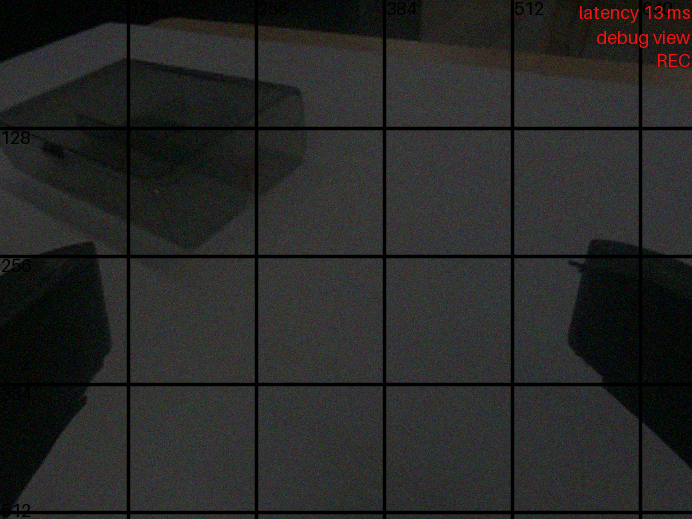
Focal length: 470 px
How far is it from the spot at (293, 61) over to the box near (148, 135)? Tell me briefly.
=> Estimated: 0.249m.
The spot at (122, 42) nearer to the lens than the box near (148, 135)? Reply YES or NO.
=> NO
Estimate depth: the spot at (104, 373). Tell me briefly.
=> 0.197m, roughly.
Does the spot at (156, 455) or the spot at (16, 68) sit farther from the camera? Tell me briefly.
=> The more distant is the spot at (16, 68).
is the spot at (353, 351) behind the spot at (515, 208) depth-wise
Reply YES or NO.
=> NO
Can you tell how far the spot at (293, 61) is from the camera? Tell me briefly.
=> Roughly 0.472m.
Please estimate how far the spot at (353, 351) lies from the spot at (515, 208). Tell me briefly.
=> Roughly 0.130m.
